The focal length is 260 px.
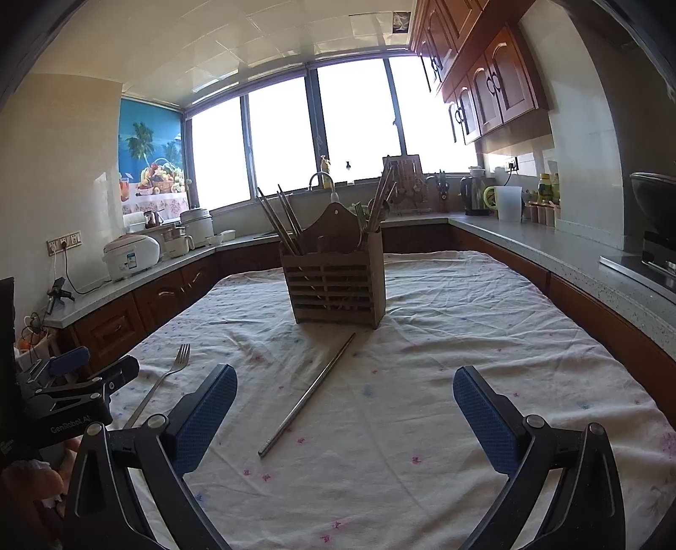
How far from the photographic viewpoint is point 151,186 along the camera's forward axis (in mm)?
1616

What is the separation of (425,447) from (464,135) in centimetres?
182.2

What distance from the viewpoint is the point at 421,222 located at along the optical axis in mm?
1320

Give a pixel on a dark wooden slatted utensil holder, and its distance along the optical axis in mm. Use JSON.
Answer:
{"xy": [336, 284], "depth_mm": 382}

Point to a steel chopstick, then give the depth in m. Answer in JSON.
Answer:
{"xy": [309, 391], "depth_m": 0.260}

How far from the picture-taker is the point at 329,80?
1.721m

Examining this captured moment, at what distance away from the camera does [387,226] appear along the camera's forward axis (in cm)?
135.5

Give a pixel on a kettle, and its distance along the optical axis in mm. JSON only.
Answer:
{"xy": [475, 195], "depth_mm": 1266}

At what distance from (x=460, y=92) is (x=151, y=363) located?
1.959m

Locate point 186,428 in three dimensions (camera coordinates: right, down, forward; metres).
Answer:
(-0.049, 0.043, 0.062)

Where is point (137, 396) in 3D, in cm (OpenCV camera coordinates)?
(-28.2, 14.6, 25.2)

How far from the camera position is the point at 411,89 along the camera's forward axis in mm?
1656

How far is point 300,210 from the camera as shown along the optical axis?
6.329ft

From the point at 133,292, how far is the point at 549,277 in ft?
4.809

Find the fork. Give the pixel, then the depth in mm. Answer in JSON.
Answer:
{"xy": [162, 379], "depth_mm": 292}

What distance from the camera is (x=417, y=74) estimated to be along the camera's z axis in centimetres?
159.1

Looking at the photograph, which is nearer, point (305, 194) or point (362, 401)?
point (362, 401)

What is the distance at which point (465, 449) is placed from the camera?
160mm

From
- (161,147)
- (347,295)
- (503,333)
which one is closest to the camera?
(503,333)

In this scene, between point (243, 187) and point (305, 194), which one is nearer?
point (305, 194)

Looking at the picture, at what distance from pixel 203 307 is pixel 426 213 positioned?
148.2cm
